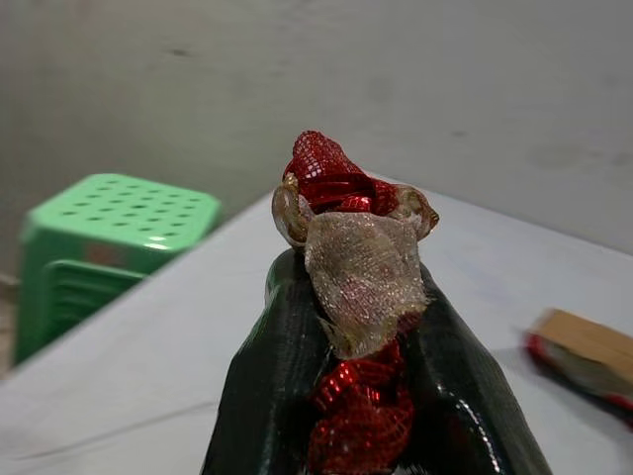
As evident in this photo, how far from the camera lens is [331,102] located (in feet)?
2.71

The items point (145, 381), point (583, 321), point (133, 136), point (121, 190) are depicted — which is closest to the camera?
point (145, 381)

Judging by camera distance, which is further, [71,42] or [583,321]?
[71,42]

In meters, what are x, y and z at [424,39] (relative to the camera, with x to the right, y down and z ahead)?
(0.209, -0.402, 0.804)

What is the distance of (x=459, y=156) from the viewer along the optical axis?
0.85m

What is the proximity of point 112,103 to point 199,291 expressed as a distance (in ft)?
2.61

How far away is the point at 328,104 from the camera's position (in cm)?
82.7

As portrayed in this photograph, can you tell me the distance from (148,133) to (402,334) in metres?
0.96

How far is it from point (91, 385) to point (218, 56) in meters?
0.78

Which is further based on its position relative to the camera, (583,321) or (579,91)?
(579,91)

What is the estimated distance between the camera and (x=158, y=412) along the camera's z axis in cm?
18.9

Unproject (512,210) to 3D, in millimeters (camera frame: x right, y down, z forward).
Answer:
(417, -62, 869)

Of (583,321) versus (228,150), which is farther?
(228,150)

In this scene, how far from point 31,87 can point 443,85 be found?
0.93 metres

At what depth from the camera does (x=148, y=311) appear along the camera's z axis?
0.25 metres

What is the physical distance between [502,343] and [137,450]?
0.910ft

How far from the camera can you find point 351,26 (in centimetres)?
79.1

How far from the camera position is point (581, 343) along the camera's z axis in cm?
31.7

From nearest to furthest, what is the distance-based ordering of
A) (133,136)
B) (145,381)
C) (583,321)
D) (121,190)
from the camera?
(145,381) → (583,321) → (121,190) → (133,136)

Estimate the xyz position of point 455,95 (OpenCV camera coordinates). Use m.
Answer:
(0.279, -0.297, 0.829)

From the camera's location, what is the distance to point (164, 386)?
0.665ft

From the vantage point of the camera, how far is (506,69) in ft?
2.72

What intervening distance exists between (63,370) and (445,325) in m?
0.20
